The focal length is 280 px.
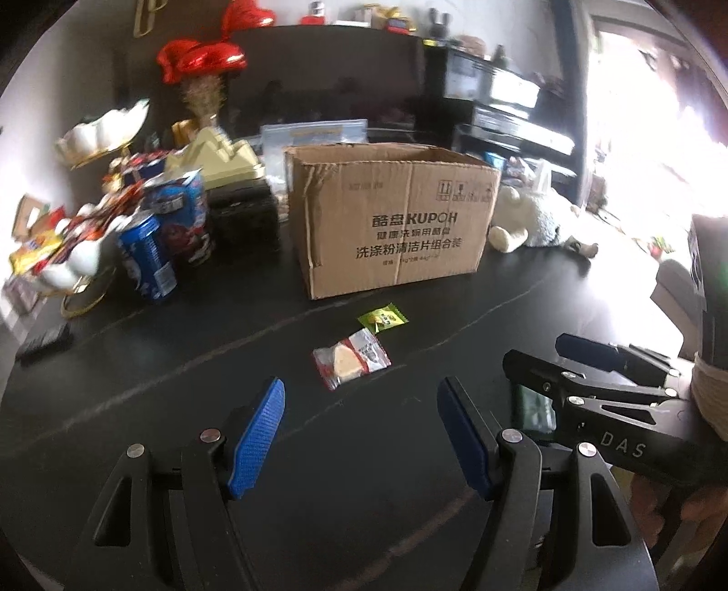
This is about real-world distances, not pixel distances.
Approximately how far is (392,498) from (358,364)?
0.118 meters

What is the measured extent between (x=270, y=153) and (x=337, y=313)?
13.79 inches

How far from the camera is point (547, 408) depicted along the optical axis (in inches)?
7.89

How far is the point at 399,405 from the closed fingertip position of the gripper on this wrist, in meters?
0.105

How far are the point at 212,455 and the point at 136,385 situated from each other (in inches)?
9.20

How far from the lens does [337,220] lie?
25.2 cm

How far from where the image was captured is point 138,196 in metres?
0.277

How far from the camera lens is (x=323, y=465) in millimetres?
179

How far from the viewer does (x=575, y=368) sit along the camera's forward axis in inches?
9.62

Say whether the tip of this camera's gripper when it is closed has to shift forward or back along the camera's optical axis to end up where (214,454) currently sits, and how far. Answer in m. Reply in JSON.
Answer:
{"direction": "back", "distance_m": 0.065}

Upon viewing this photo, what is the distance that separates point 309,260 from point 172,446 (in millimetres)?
217

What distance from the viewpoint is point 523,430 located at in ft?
0.615

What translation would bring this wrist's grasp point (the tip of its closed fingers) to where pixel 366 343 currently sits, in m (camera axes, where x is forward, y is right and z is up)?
(0.128, 0.006, 0.003)

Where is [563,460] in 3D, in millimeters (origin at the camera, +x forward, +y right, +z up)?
(60, 63, -47)

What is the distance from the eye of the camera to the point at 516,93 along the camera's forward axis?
1.358m

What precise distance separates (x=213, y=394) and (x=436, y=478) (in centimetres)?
19.6

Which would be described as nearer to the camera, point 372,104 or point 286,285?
point 286,285

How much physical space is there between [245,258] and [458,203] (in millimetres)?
294

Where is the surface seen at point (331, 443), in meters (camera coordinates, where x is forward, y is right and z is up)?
(0.193, -0.022, -0.101)

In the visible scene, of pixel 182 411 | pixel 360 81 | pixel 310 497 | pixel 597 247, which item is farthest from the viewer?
pixel 360 81

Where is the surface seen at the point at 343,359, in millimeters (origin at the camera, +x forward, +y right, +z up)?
(244, -15, -44)

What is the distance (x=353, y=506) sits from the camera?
156mm

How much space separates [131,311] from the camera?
0.283 m

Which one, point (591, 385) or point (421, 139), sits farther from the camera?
point (421, 139)

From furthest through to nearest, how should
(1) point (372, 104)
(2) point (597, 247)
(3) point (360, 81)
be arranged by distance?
1. (1) point (372, 104)
2. (3) point (360, 81)
3. (2) point (597, 247)

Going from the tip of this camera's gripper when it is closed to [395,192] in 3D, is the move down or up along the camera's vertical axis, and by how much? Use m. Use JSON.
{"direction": "up", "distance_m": 0.147}

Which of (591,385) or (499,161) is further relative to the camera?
(499,161)
